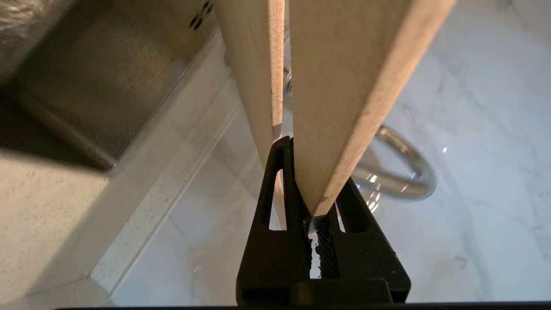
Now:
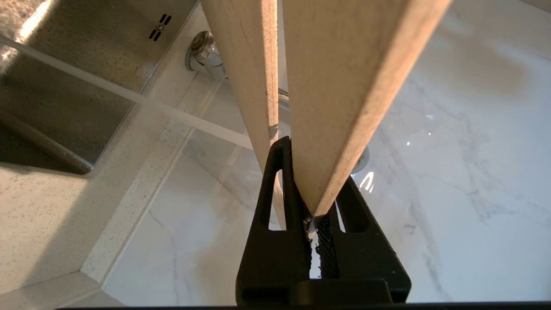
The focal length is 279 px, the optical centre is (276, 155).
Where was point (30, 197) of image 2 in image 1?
[45, 197]
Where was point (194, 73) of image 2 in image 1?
[231, 69]
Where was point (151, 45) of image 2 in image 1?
[188, 35]
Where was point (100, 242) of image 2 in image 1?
[114, 247]
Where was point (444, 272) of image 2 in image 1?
out of view
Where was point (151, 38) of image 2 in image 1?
[191, 27]
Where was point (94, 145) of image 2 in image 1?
[119, 140]
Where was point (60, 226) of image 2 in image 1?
[74, 229]
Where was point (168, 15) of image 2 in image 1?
[210, 3]
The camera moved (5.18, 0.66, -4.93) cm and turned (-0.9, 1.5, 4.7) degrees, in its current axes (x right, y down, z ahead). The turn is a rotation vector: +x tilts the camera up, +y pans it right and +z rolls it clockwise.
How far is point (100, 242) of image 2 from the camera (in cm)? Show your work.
Same point in image 1: (114, 247)
Lens distortion: small
With the camera's turn undone = (114, 247) rotated by (0.9, -1.5, -4.7) degrees = (113, 257)
Disparity in y = 257 - 242 = 15 px
Pixels from centre = 257 - 155 = 102 px
Depth = (focal length · move down - pixels from centre · move ahead) / disparity = (279 · 0.66 - 102 · (-4.93)) / 15 = (184.14 - (-502.86)) / 15 = 687 / 15 = 45.8 cm
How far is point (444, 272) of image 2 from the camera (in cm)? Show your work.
Same point in image 1: out of view, so can't triangulate
Depth by eye ≈ 46.0 cm
